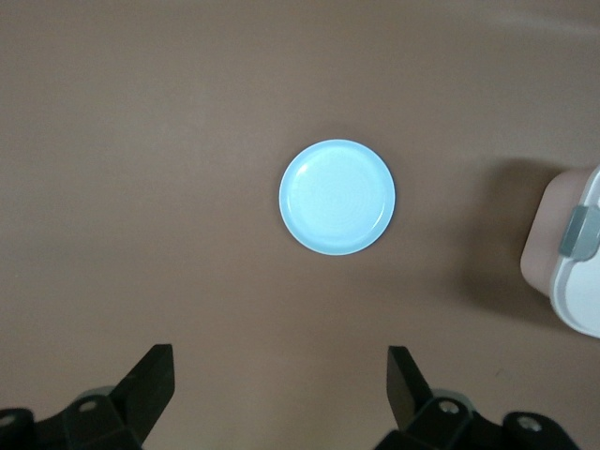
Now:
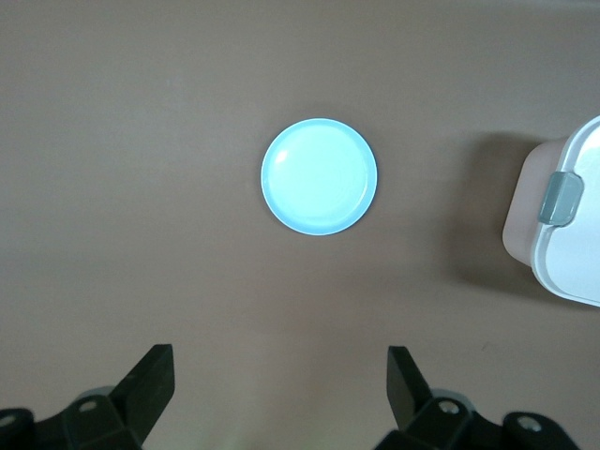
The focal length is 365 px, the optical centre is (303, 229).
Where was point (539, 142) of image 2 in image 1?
[562, 169]
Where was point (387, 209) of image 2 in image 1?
[404, 231]
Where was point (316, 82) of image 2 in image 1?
[337, 102]
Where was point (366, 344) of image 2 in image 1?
[377, 365]
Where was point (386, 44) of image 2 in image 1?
[409, 67]
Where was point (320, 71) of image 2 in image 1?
[341, 92]
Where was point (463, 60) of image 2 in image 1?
[486, 85]
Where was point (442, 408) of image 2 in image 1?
on the gripper
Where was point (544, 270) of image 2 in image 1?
[563, 303]
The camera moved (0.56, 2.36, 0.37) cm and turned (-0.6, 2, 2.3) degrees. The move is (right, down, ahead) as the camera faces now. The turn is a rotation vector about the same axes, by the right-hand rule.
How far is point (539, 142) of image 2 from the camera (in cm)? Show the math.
In image 1: (562, 169)
Lens distortion: small
Without the rotation = (562, 169) rotated by (0.6, -2, -2.3) degrees = (541, 157)
Parallax in y = 157 - 142 = 15 px
Pixels from centre = 157 - 229 = -72 px
Depth = (focal length · move down - pixels from centre · move ahead) / parallax = (365 · 2.36 - (-72) · 0.37) / 15 = (861.4 - (-26.64)) / 15 = 888.04 / 15 = 59.2 cm
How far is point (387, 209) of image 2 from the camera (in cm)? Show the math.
In image 1: (404, 231)
Lens distortion: small
Without the rotation = (404, 231) rotated by (0.6, -2, -2.3) degrees = (390, 223)
Parallax in y = 223 - 209 = 14 px
Pixels from centre = 223 - 229 = -6 px
Depth = (focal length · move down - pixels from centre · move ahead) / parallax = (365 · 2.36 - (-6) · 0.37) / 14 = (861.4 - (-2.22)) / 14 = 863.62 / 14 = 61.7 cm
